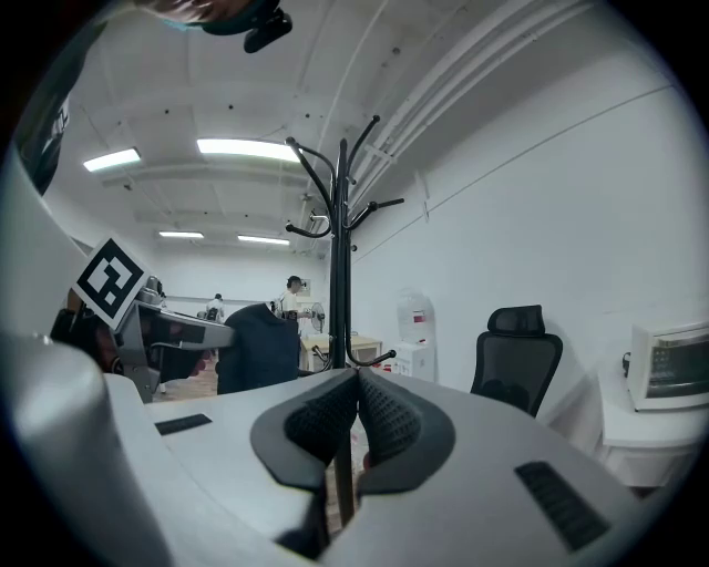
Need depth of the stand seen at [341, 256] from the camera. Report lengths in feet. Answer in JSON.
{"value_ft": 1.4}
Give me the range from the camera to the surface at [304, 177]. Report lengths in feet. Answer in JSON.
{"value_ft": 8.8}
Could you work out the distance between the surface at [317, 303] and the stand seen at [341, 256] (feet)? Answer in JSON.
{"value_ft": 15.6}
What depth does the camera see the surface at [271, 151] at (feet)? Answer in JSON.
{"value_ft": 5.0}
I need to know which is nearer the camera, the surface at [317, 303] or the surface at [270, 346]. Answer in JSON.
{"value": "surface at [270, 346]"}
